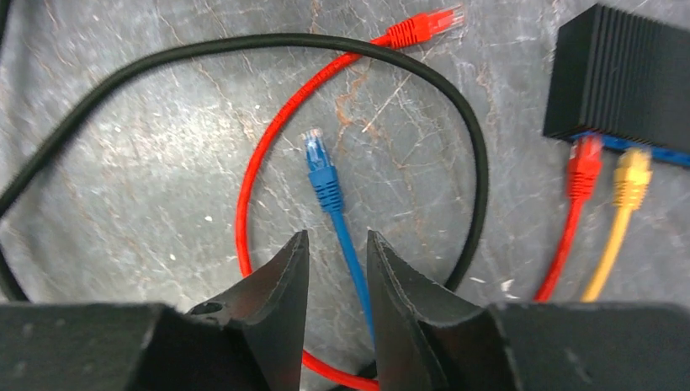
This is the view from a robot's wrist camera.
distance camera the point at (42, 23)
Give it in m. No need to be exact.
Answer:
0.18 meters.
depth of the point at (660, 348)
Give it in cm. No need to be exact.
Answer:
3 centimeters.
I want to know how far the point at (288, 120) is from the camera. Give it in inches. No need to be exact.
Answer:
8 inches.
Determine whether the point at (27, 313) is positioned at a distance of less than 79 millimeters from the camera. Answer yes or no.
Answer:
Yes.
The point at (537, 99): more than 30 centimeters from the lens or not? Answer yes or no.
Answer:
No.
